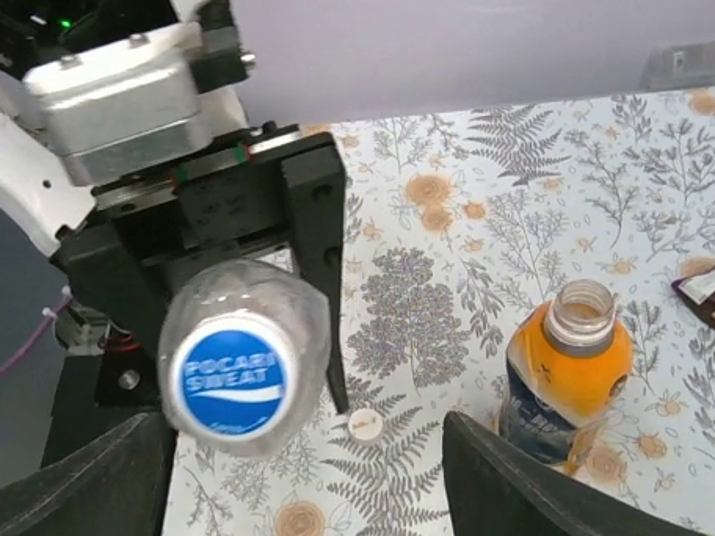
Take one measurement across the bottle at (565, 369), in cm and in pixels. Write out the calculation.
True size ≈ 5.9 cm
Edges: (512, 341), (614, 396)
Size in pixels = √((614 − 512)² + (396 − 341)²) = 116 px
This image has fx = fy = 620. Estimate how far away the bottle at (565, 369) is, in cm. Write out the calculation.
Distance = focal length × true size / size in pixels = 620 × 5.9 / 116 = 31.5 cm
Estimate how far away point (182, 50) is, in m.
0.16
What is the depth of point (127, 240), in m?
0.23
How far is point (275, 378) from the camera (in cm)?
14.0
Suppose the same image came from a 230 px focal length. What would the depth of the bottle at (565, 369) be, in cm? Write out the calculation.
Distance = focal length × true size / size in pixels = 230 × 5.9 / 116 = 11.7 cm
